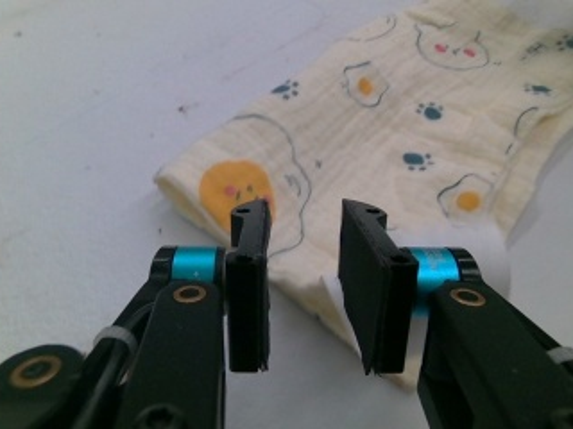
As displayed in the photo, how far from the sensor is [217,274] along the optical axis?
81mm

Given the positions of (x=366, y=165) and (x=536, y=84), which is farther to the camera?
(x=536, y=84)

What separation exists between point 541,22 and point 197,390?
40.0 centimetres

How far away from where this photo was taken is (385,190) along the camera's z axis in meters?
0.195

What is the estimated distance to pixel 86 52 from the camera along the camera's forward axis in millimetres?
264

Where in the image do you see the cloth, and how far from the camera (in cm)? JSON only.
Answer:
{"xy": [389, 126], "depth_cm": 22.3}

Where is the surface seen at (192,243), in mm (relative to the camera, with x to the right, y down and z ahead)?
(-42, 13, 173)

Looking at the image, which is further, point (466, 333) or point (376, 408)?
point (376, 408)

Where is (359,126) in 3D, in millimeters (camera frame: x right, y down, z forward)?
(39, -49, 215)

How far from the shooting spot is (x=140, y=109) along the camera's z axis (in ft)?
0.749

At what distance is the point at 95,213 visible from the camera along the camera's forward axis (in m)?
0.179

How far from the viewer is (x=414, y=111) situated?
232 mm

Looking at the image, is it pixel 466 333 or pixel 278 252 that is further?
pixel 278 252

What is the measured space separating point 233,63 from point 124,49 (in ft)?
0.262

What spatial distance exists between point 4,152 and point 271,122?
14.5cm

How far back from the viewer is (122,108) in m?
0.229

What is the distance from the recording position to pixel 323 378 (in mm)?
141

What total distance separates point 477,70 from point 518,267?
15.0 cm
